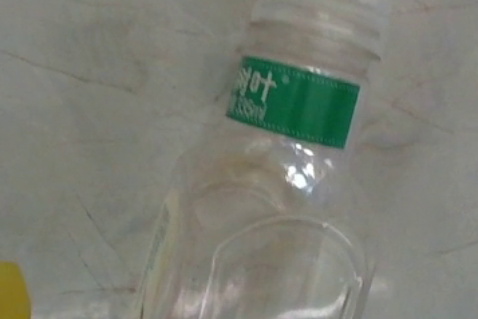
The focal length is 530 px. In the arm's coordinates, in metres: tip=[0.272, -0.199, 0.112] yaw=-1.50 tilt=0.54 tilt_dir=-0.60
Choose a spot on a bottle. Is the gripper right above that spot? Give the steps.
Bottle: at (259, 270)
Going straight down, the gripper lands at: (192, 183)
Gap right in the picture: about 0.023 m
Gap up in the picture: about -0.033 m
Picture right, in the arm's axes = (cos(yaw), sin(yaw)) = (cos(-1.50), sin(-1.50)) = (0.071, -0.997)
Picture up, in the arm's axes = (-sin(yaw), cos(yaw)) = (0.997, 0.071)
Move = gap right * picture right + gap up * picture up = 0.023 * (0.071, -0.997) + (-0.033) * (0.997, 0.071) = (-0.031, -0.025) m
Target = tip + move = (0.272, -0.199) + (-0.031, -0.025) = (0.241, -0.224) m
Length of the move = sqrt((-0.031)^2 + (-0.025)^2) = 0.040 m
Lined up (within 0.02 m)? 0.040 >= 0.02, so no
